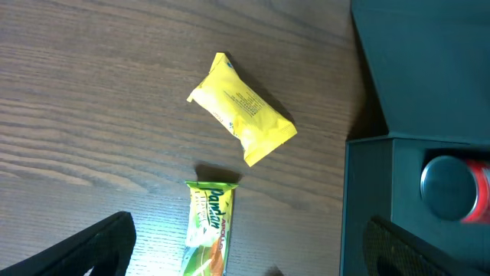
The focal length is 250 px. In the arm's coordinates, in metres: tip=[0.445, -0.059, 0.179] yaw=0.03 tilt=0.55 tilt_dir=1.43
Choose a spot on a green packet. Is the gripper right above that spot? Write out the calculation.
Green packet: at (211, 194)
Spot straight below the gripper: (229, 183)
Gap right in the image ~ -0.017 m
Gap up in the image ~ -0.009 m
Image right, in the arm's axes = (cos(yaw), sin(yaw)) = (cos(0.03), sin(0.03)) = (1.000, 0.030)
Image up, in the arm's axes = (-sin(yaw), cos(yaw)) = (-0.030, 1.000)
Move = gap right * image right + gap up * image up = -0.017 * (1.000, 0.030) + (-0.009) * (-0.030, 1.000) = (-0.017, -0.010) m
Goal = tip + move = (0.445, -0.059) + (-0.017, -0.010) = (0.428, -0.069) m
Distance to move = sqrt((-0.017)**2 + (-0.010)**2) = 0.01972 m
Lined up (within 0.02 m)? 0.01972 < 0.02, so yes
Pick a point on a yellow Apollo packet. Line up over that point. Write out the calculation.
Yellow Apollo packet: at (262, 129)
Spot straight below the gripper: (229, 183)
Gap right in the image ~ 0.034 m
Gap up in the image ~ 0.057 m
Image right, in the arm's axes = (cos(yaw), sin(yaw)) = (cos(0.03), sin(0.03)) = (1.000, 0.030)
Image up, in the arm's axes = (-sin(yaw), cos(yaw)) = (-0.030, 1.000)
Move = gap right * image right + gap up * image up = 0.034 * (1.000, 0.030) + 0.057 * (-0.030, 1.000) = (0.032, 0.058) m
Goal = tip + move = (0.445, -0.059) + (0.032, 0.058) = (0.477, -0.001) m
Distance to move = sqrt(0.032**2 + 0.058**2) = 0.066 m
Lined up to begin with (within 0.02 m)? 0.066 >= 0.02, so no
